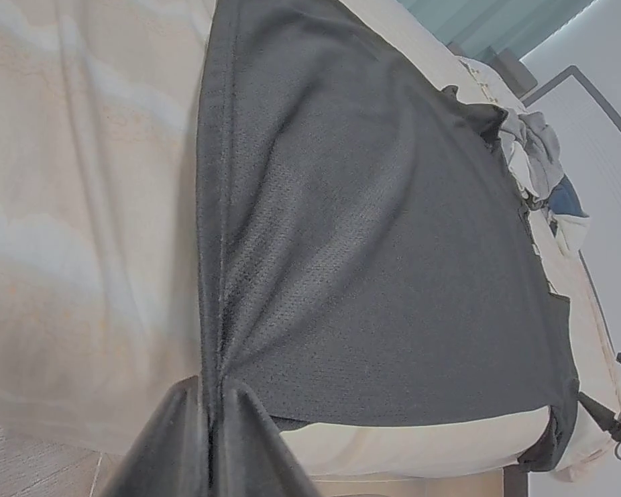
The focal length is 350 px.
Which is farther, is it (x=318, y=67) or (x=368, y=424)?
(x=318, y=67)

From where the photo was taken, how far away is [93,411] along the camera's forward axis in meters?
0.099

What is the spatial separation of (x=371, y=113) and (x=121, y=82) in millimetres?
183

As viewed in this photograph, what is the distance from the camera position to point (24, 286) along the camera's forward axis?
7.2cm

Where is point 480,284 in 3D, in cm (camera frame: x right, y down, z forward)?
(13.1, 2.9, 26.9)

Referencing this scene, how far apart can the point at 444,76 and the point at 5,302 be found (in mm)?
882

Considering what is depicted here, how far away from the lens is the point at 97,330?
0.086 m

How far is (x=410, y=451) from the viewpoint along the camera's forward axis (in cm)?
19.4

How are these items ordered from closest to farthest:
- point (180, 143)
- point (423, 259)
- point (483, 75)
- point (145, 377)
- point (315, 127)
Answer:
point (145, 377)
point (180, 143)
point (315, 127)
point (423, 259)
point (483, 75)

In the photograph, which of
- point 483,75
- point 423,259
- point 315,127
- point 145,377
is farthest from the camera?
point 483,75

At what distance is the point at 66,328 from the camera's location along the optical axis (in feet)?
0.264

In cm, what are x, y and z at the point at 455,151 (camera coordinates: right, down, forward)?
(16.2, -10.0, 37.5)

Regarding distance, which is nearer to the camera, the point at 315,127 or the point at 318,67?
the point at 315,127

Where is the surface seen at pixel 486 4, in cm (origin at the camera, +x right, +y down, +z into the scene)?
(98.4, -118.4, 151.5)

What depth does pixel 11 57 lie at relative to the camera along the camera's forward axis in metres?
0.075

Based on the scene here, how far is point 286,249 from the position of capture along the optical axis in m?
0.133

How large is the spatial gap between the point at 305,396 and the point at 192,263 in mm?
62

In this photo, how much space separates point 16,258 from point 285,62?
0.176 m

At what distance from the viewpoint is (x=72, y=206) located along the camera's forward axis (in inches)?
3.22

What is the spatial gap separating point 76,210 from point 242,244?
56 millimetres

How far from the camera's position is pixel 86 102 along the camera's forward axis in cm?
9.2

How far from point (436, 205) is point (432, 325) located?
103 mm

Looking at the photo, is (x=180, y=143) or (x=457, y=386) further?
(x=457, y=386)
